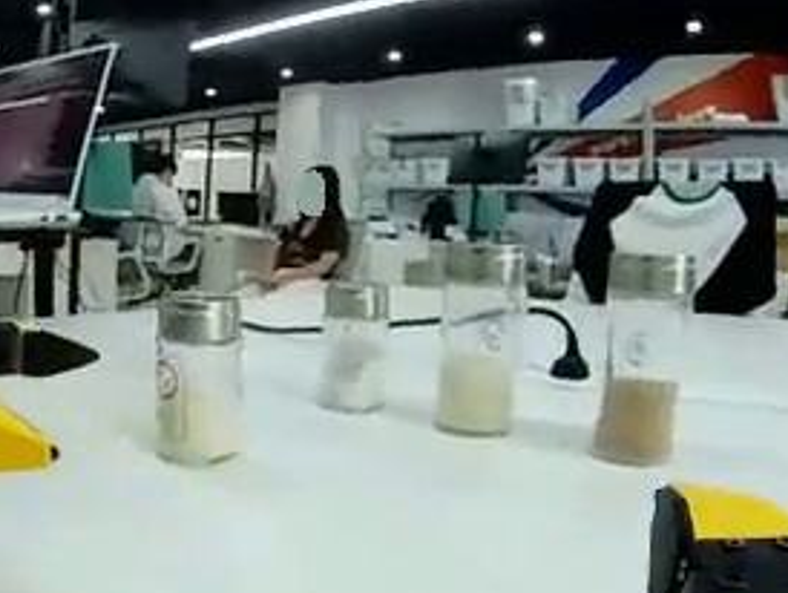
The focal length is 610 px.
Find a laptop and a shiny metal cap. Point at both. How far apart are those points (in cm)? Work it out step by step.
Laptop: at (24, 162), depth ≈ 80.2 cm
Shiny metal cap: at (197, 320), depth ≈ 29.2 cm
Gap in the image plane ≈ 38.0 cm
Depth gap = 80.2 - 29.2 = 51.0 cm
Distance = √(gap in the image plane² + depth gap²) = √(38.0² + 51.0²) = 63.6 cm
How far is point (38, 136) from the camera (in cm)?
80.1
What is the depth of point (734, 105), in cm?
403.3
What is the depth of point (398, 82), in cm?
594.0
